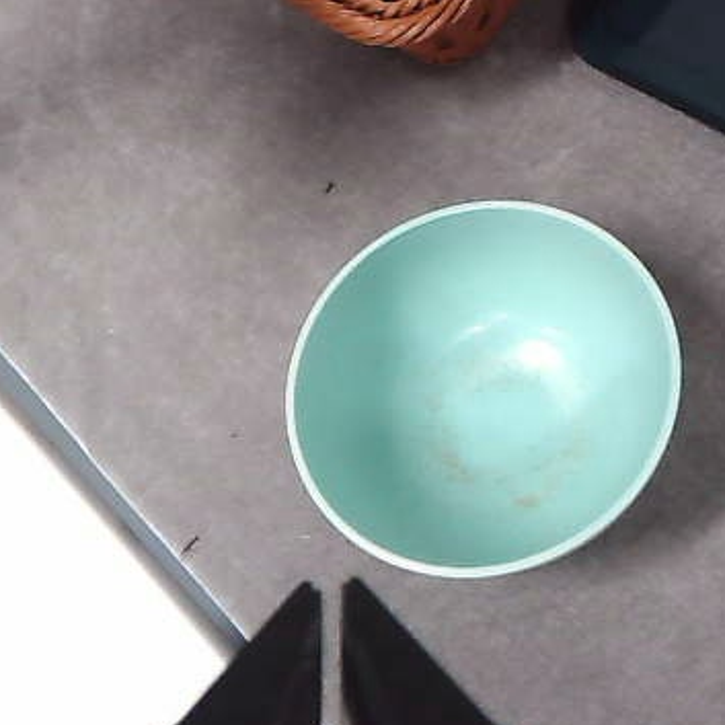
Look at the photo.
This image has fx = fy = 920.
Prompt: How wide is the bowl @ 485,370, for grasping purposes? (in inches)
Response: 4.7

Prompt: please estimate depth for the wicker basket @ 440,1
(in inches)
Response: 12.6

